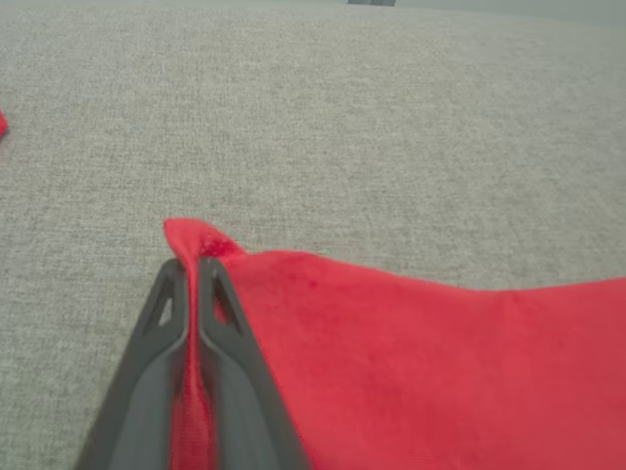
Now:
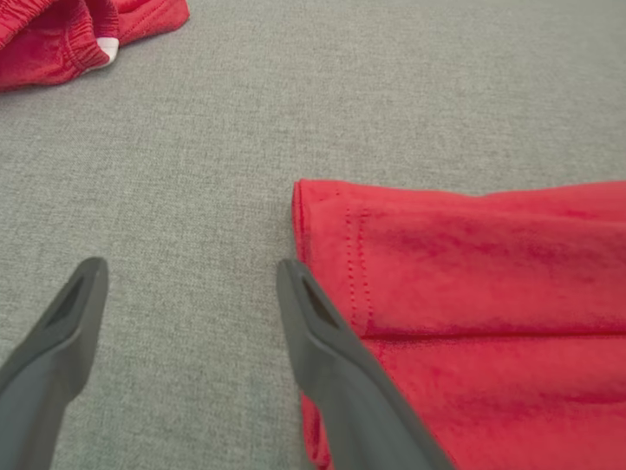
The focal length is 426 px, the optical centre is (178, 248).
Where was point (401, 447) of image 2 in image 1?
on the gripper
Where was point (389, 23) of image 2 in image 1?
[331, 125]
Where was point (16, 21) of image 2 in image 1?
out of view
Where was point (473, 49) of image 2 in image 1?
[467, 182]
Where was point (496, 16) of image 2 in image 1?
[481, 93]
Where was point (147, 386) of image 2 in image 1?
out of view
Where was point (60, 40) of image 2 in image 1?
out of view
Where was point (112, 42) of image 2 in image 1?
out of view
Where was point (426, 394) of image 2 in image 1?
out of view
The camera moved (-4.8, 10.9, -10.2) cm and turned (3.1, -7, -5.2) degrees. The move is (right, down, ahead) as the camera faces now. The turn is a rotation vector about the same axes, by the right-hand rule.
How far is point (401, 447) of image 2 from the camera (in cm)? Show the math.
In image 1: it moves with the camera, so can't triangulate
Estimated depth ≈ 6.4 cm
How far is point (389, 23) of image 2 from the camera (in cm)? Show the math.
In image 1: (331, 125)
Lens distortion: small
Without the rotation = (331, 125) rotated by (-3.1, 7, 5.2) degrees = (400, 161)
Parallax in y = 161 − 23 = 138 px
Pixels from centre = 161 − 248 = -87 px
Depth = (focal length × move down − pixels from centre × move ahead) ÷ parallax = (426 × 10.9 − (-87) × (-10.2)) ÷ 138 = (4643.4 − 887.4) ÷ 138 = 3756 ÷ 138 = 27.2 cm
